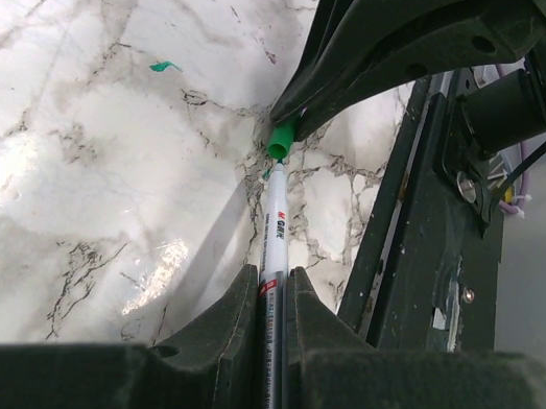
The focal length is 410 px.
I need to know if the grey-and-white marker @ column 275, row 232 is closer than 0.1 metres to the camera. No
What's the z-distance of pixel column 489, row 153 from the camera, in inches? 15.1 inches
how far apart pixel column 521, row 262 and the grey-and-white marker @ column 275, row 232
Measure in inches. 13.8 inches
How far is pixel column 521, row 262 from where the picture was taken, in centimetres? 39.2 centimetres
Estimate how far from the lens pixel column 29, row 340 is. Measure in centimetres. 12.4 centimetres
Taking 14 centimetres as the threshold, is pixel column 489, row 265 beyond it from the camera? Yes
